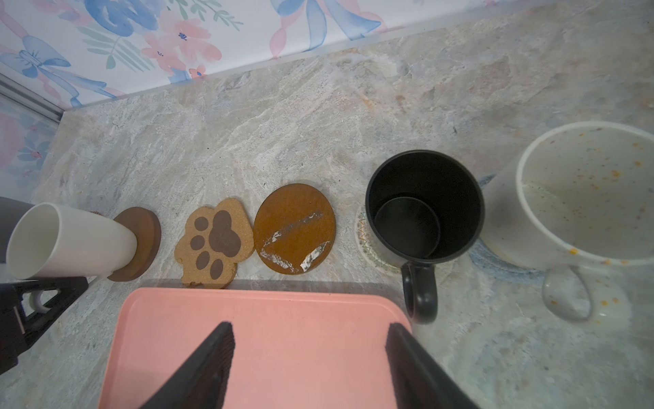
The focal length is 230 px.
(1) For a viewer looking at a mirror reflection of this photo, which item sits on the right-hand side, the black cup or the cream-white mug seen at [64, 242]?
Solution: The cream-white mug.
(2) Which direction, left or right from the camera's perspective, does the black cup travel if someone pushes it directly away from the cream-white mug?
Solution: Right.
